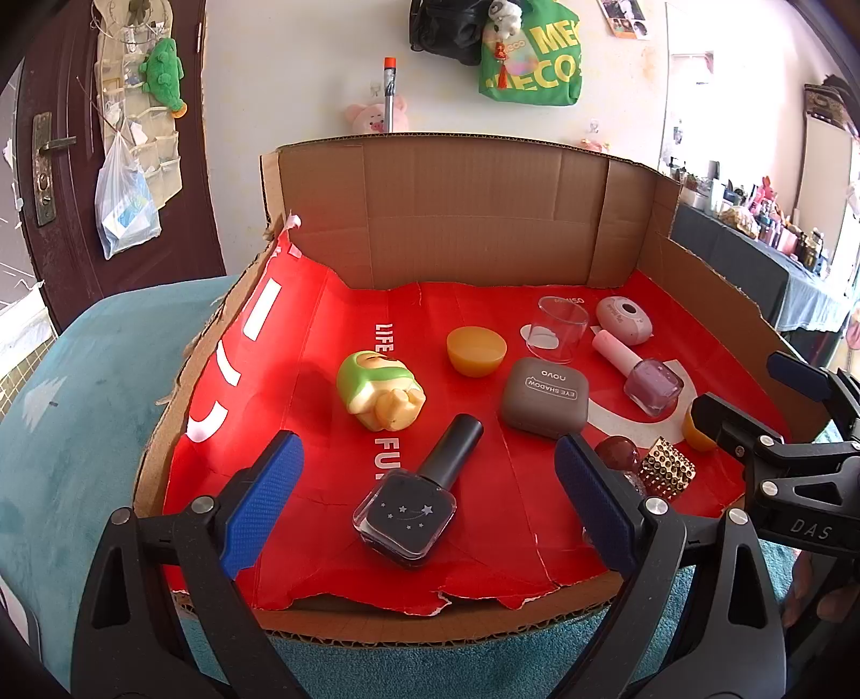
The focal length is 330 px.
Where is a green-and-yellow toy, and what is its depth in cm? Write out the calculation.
Position in the image: (377, 389)
Endpoints: (343, 360), (414, 420)
Apparent size = sqrt((414 - 343)^2 + (420 - 360)^2) = 93 px
True size: about 4.6 cm
Distance = focal length * true size / apparent size = 330 * 4.6 / 93 = 16.3 cm
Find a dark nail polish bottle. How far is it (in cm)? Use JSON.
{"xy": [410, 508], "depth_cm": 11.7}
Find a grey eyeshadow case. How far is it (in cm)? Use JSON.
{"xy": [544, 399], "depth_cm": 16.4}
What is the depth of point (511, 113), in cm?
87.6
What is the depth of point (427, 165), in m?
0.232
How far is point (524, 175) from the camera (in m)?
0.242
